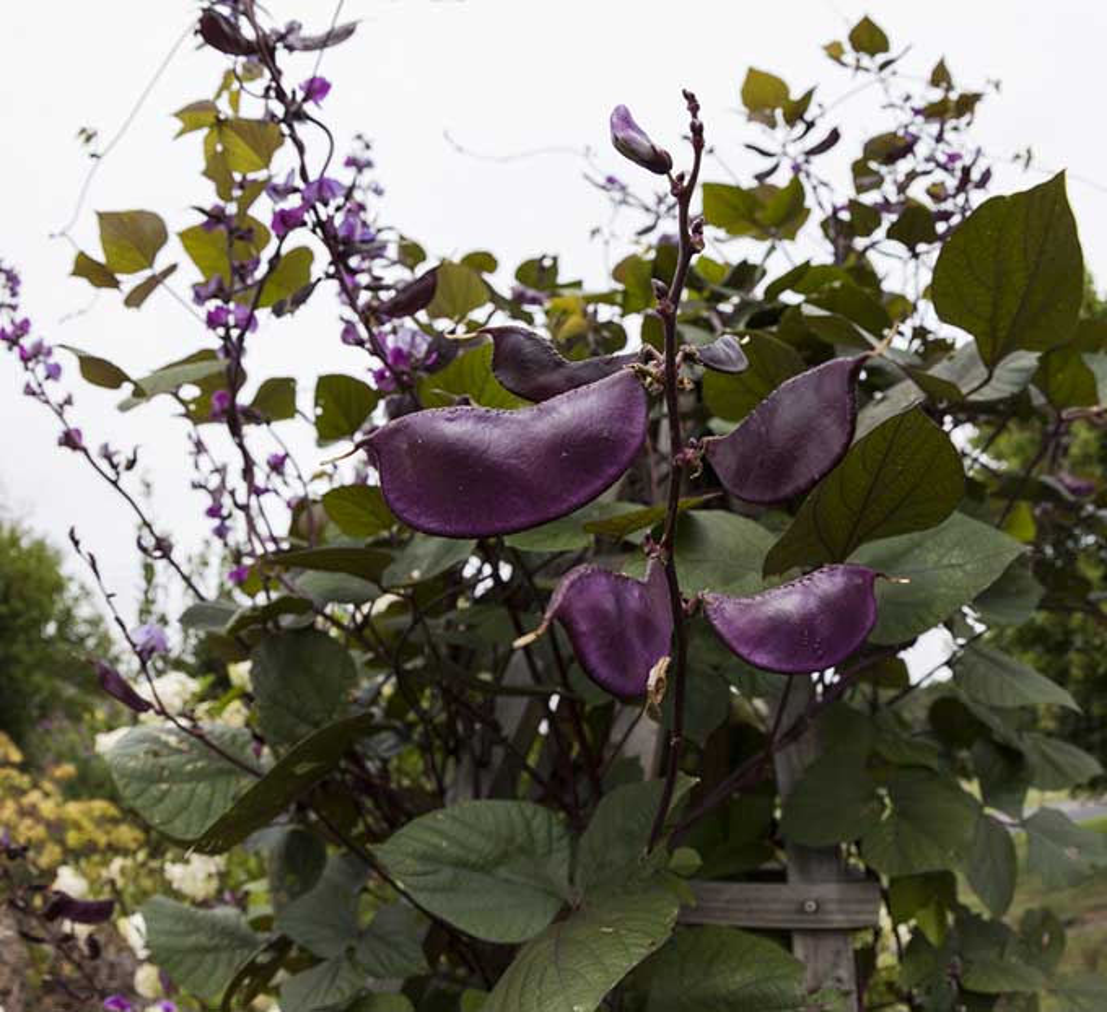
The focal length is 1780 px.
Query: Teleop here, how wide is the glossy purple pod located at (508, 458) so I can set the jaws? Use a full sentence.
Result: In reality, the glossy purple pod located at (508, 458) is 1.6 inches wide.
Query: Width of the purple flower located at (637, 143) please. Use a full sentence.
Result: In reality, the purple flower located at (637, 143) is 0.4 inches wide.
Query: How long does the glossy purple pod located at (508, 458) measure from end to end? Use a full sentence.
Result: The longest visible dimension of the glossy purple pod located at (508, 458) is 3.4 inches.
